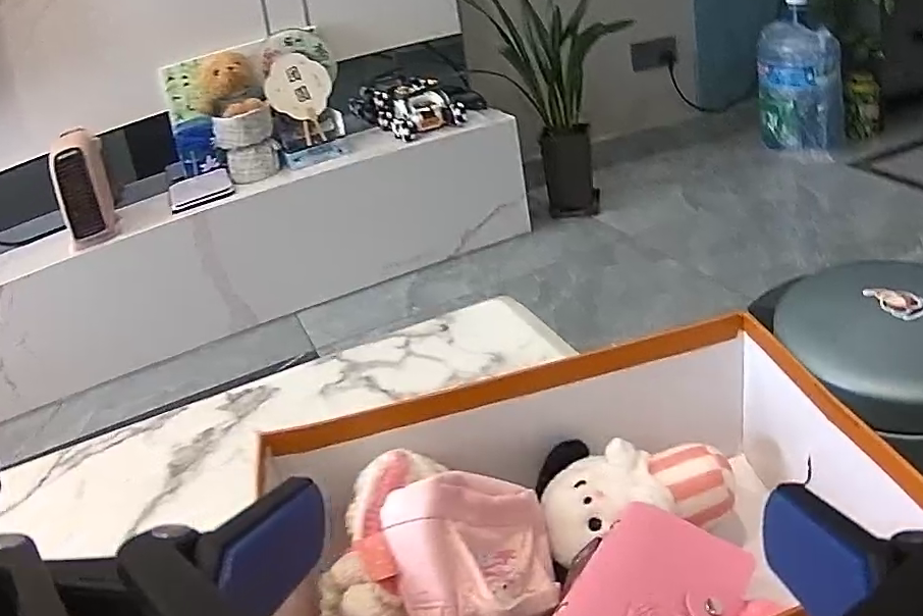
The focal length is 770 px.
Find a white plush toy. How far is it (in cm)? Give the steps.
Position in the image: (586, 489)
Opposite edges: (544, 511), (726, 457)
Size in the image = sqrt((726 - 544)**2 + (511 - 457)**2) = 190 px
True size ~ 10.2 cm
Distance = focal length * true size / size in the image = 770 * 10.2 / 190 = 41.3 cm
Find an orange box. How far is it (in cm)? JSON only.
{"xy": [721, 378], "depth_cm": 45.7}
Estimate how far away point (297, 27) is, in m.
1.658
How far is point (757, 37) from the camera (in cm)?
234.4
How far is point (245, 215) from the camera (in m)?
1.510
